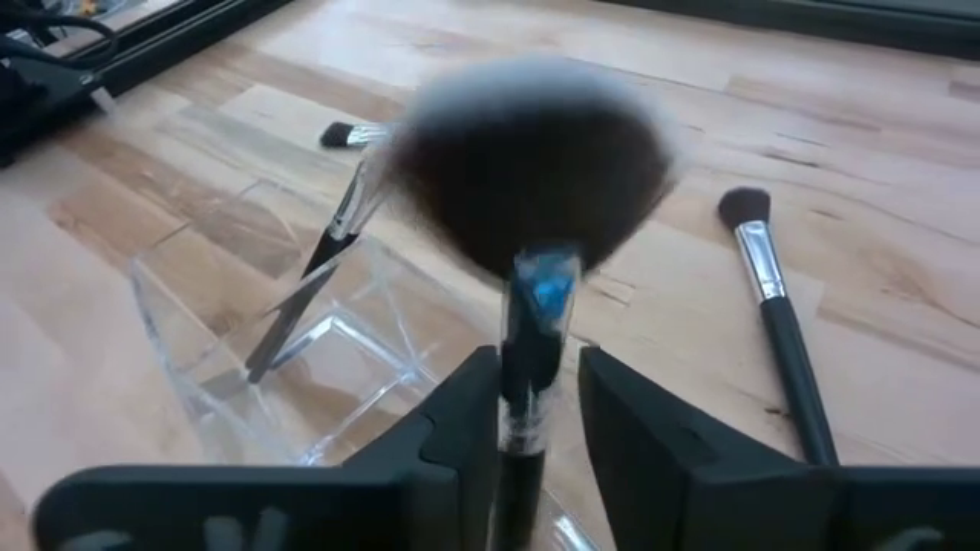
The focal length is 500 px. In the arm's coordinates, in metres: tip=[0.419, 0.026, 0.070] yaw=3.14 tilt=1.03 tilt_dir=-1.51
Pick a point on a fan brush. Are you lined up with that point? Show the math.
Fan brush: pixel (529, 170)
Spot straight below the gripper: (540, 363)
Offset right in the image ≈ 0.000 m
Offset up in the image ≈ 0.019 m
Image right, in the arm's axes = (cos(yaw), sin(yaw)) = (cos(3.14), sin(3.14)) = (-1.000, 0.002)
Image up, in the arm's axes = (-sin(yaw), cos(yaw)) = (-0.002, -1.000)
Move = offset right × image right + offset up × image up = 0.000 × (-1.000, 0.002) + 0.019 × (-0.002, -1.000) = (0.000, -0.019) m
Target = tip + move = (0.419, 0.026) + (0.000, -0.019) = (0.419, 0.007) m
Length of the move = √(0.000² + (-0.019)²) = 0.019 m
Lined up (within 0.02 m)? 0.019 < 0.02, so yes
